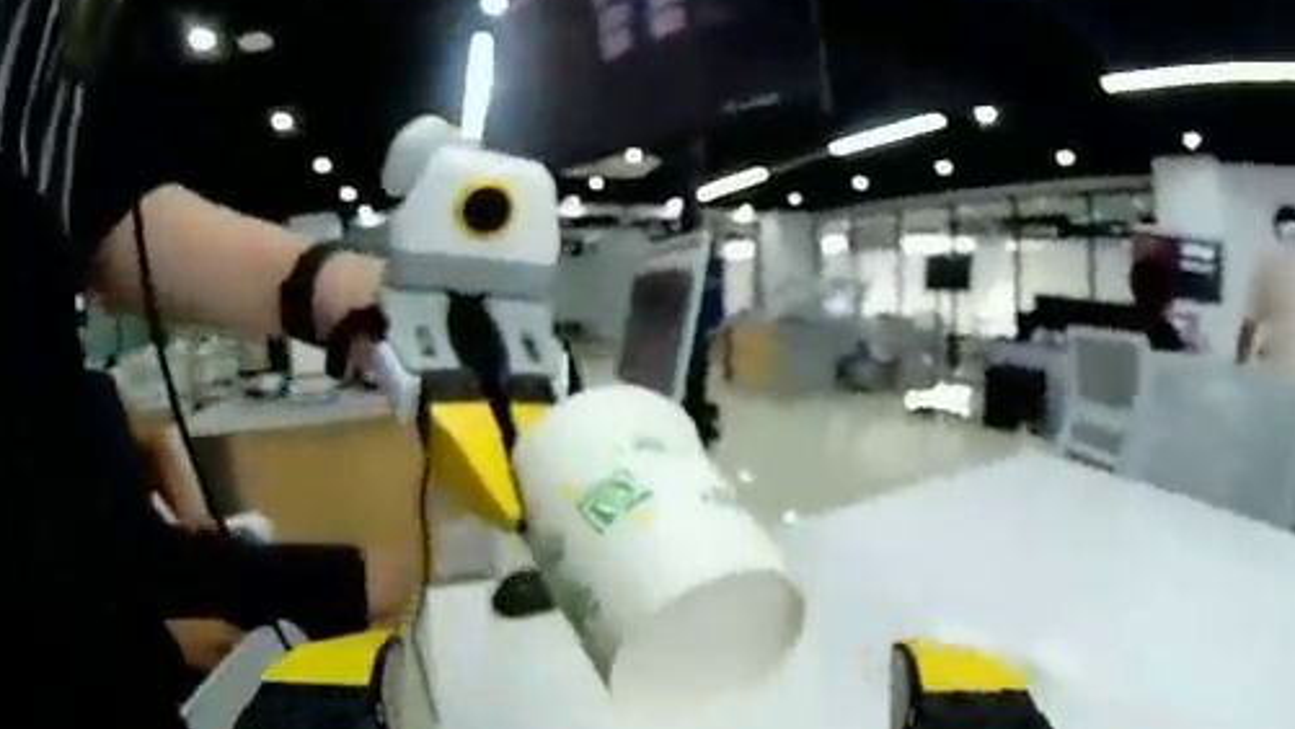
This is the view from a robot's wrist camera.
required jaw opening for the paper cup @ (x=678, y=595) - 5.3 cm.
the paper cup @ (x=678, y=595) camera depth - 11.6 cm.
